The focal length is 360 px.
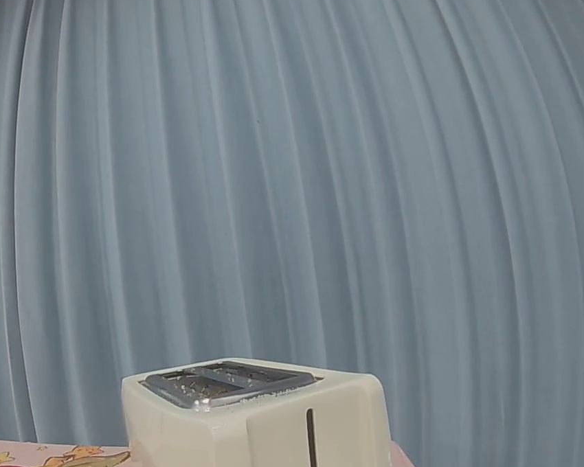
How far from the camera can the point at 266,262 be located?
1.033 m

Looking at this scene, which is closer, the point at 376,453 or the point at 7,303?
the point at 376,453

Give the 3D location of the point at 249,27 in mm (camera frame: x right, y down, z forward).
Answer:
(-120, -716, 1188)

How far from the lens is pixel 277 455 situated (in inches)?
5.60

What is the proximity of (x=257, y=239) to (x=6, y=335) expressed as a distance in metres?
0.981

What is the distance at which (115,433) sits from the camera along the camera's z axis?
3.138 ft

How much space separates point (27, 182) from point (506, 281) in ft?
5.302

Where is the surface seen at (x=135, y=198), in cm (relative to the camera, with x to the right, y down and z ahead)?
(-48.9, -12.7, 108.0)

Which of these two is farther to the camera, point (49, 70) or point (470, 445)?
point (49, 70)

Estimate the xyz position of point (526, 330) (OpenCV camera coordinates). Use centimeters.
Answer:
(69.4, 24.5, 94.4)

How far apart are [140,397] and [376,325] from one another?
86.9cm

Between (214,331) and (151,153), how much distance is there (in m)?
0.602

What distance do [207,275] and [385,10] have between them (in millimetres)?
1052

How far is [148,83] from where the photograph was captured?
3.792 feet

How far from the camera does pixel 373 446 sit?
176mm

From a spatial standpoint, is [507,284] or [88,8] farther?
[88,8]

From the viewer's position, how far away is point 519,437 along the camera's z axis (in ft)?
2.940

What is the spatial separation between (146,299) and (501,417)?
45.32 inches

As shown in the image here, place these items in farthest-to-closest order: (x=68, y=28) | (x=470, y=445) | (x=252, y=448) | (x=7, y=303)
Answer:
(x=68, y=28) → (x=7, y=303) → (x=470, y=445) → (x=252, y=448)

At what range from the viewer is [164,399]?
195 mm

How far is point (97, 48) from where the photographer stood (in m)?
1.203

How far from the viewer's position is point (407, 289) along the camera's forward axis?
1010 millimetres

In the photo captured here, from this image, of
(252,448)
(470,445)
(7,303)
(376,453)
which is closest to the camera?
(252,448)
